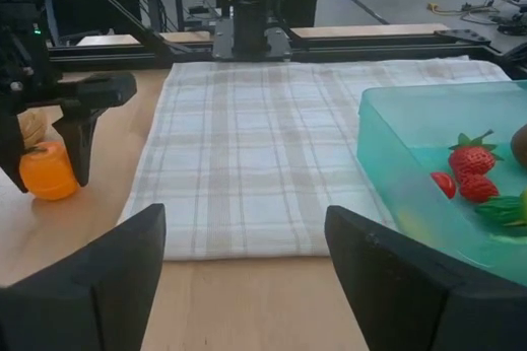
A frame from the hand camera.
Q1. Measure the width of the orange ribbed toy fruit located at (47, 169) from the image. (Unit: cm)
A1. Approximately 4.1 centimetres.

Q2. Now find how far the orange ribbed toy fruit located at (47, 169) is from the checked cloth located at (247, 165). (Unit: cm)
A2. approx 18.8 centimetres

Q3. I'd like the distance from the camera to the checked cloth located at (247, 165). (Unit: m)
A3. It's 0.338 metres away.

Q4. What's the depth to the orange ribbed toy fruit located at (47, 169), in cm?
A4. Its depth is about 29.2 centimetres.

